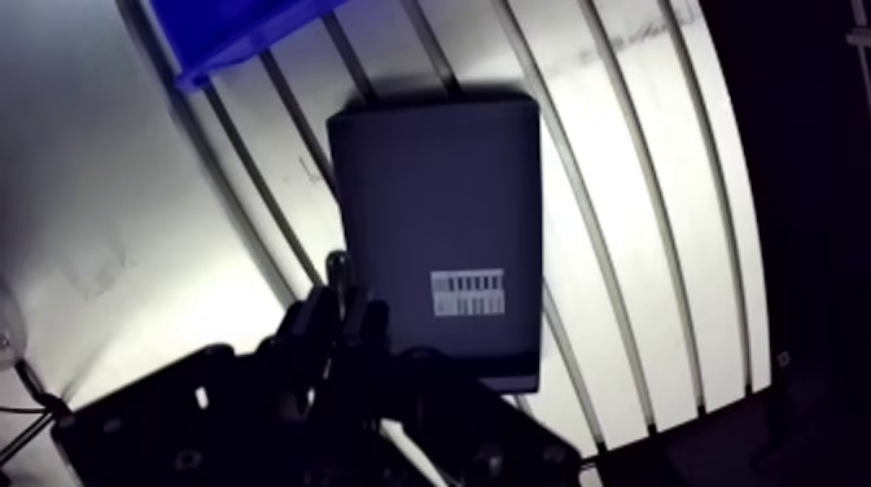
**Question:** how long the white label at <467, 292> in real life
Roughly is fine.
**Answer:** 0.05 meters

